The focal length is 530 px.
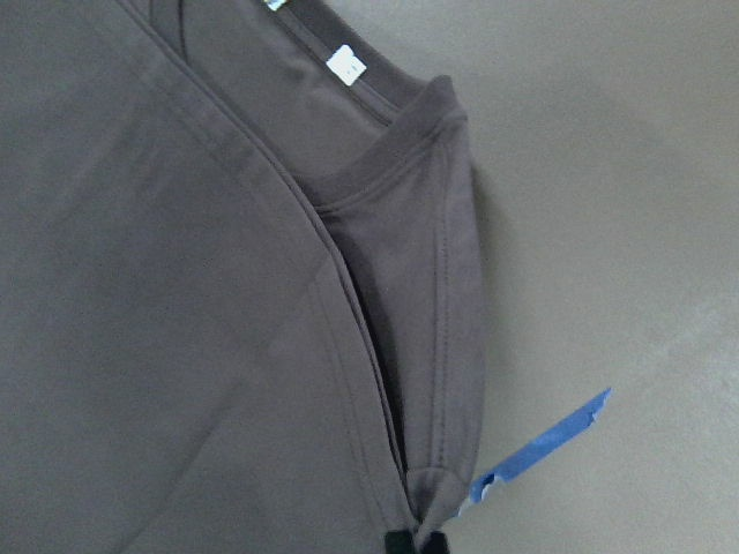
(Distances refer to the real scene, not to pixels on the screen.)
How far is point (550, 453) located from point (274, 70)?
232 millimetres

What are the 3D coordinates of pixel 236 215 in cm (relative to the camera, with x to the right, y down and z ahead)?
(-7.3, -3.3, 29.0)

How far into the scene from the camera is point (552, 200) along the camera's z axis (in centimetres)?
24.9

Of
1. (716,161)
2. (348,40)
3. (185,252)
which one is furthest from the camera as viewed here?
(185,252)

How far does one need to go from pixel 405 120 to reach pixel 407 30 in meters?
0.046

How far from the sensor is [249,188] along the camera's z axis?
0.286m

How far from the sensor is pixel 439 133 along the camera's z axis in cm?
24.9

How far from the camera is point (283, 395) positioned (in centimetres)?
27.3

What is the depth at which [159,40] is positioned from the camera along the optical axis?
0.922 ft

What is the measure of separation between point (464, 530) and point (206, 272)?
0.632ft

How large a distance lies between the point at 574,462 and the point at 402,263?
0.412 feet

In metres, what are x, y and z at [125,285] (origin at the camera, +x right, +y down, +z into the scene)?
(-0.142, 0.006, 0.310)

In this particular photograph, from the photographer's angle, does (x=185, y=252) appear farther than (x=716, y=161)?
Yes

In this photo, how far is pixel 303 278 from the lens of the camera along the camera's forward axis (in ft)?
0.903

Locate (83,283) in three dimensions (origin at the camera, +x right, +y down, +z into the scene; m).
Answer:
(-0.169, 0.005, 0.314)

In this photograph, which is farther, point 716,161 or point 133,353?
point 133,353

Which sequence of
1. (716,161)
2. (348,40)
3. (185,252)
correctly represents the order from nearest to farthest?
(716,161)
(348,40)
(185,252)

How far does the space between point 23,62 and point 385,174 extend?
21.3cm

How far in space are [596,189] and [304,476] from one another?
0.195 metres

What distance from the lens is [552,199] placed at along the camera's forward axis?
24.9 cm

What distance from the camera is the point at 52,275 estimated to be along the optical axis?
315 mm

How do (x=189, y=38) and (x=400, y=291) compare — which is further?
(x=189, y=38)

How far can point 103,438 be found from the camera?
0.312 metres
